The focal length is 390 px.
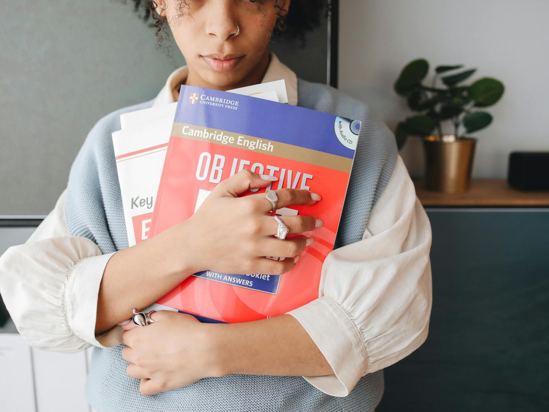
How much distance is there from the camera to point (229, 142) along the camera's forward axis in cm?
56

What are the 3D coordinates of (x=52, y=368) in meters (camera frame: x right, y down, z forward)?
(-0.56, 0.41, 0.97)

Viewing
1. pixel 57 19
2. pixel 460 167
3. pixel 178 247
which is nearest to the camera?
pixel 178 247

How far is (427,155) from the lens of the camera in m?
1.11

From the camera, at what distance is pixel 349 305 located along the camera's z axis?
0.56 meters

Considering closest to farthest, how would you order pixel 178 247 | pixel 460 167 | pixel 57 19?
pixel 178 247, pixel 57 19, pixel 460 167

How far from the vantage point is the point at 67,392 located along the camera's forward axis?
0.98m

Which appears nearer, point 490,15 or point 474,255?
point 474,255

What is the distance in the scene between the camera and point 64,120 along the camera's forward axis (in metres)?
0.91

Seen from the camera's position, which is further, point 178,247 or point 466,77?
point 466,77

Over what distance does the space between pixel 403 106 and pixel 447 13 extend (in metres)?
0.30

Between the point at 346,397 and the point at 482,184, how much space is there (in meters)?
0.84

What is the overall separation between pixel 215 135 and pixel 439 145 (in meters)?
0.74

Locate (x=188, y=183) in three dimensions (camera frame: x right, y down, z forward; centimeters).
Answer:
(-13, -3, 57)

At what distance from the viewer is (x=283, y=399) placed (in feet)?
1.97

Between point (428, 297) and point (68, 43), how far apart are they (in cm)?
91

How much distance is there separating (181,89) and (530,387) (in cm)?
112

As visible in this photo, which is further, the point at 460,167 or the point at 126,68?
the point at 460,167

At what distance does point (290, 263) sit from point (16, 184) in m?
0.76

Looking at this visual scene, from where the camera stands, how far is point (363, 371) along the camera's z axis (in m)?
0.57

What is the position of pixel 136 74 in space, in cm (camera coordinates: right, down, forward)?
(-32, -30, 89)

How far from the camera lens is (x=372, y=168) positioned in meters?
0.64

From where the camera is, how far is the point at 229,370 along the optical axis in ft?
1.77
